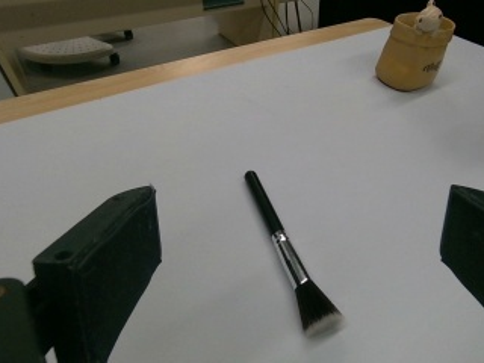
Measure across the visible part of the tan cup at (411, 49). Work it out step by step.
Actual size ≈ 7.1 cm
Endpoints: (389, 40), (441, 62)
Size in pixels = √((441 - 389)² + (62 - 40)²) = 56 px
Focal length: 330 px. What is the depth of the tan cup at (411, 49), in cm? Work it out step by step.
Distance from the camera = focal length × actual size / size in pixels = 330 × 7.1 / 56 = 41.8 cm
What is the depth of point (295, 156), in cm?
33.0
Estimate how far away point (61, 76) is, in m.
1.667
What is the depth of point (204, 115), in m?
0.376
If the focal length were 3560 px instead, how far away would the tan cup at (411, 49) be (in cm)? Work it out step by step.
Distance from the camera = focal length × actual size / size in pixels = 3560 × 7.1 / 56 = 451.4 cm
